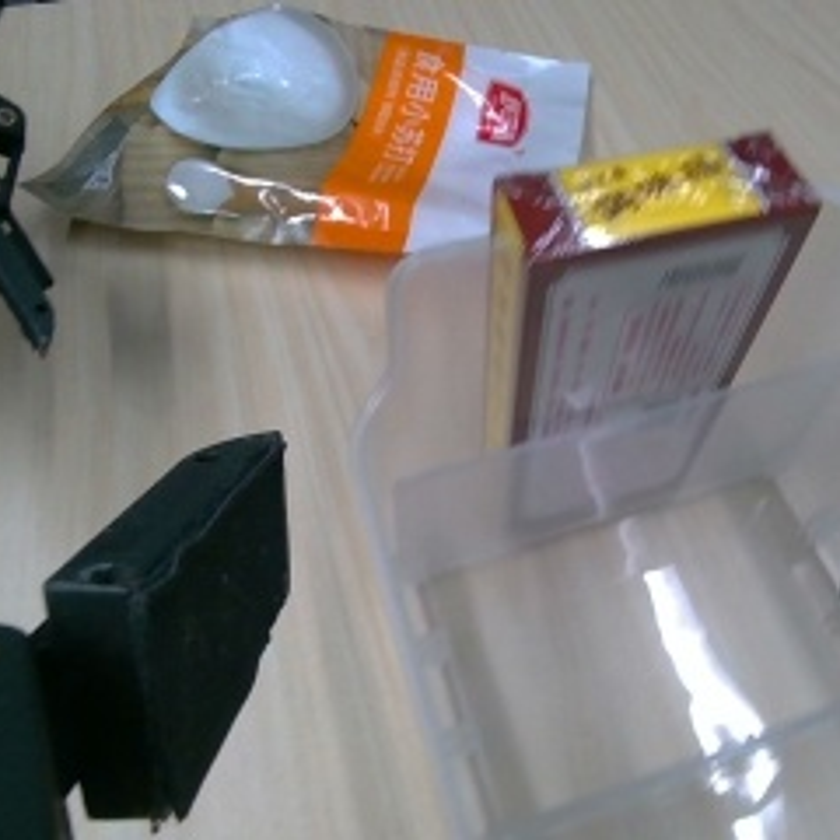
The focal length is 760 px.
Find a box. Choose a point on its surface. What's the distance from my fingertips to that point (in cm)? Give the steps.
Where the fingertips would meet: at (552, 478), depth ≈ 11.2 cm
Box: at (649, 239), depth ≈ 13.9 cm
Ahead = object depth - fingertip depth = 13.9 - 11.2 = 2.7 cm
Right of the fingertips ≈ 2.0 cm
Down from the fingertips ≈ -4.2 cm
Straight-line distance = sqrt(ahead^2 + right^2 + down^2) = sqrt(2.7^2 + 2.0^2 + (-4.2)^2) = 5.4 cm
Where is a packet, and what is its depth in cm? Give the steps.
Position in the image: (320, 131)
Edges: (108, 106), (574, 158)
Apparent span = sqrt((574 - 108)^2 + (158 - 106)^2) = 469 px
True span ≈ 19.8 cm
Distance = focal length * true span / apparent span = 760 * 19.8 / 469 = 32.1 cm
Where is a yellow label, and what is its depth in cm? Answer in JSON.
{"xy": [680, 187], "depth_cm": 14.4}
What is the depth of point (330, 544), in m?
0.236
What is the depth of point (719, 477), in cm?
24.4
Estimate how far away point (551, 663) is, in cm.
21.9
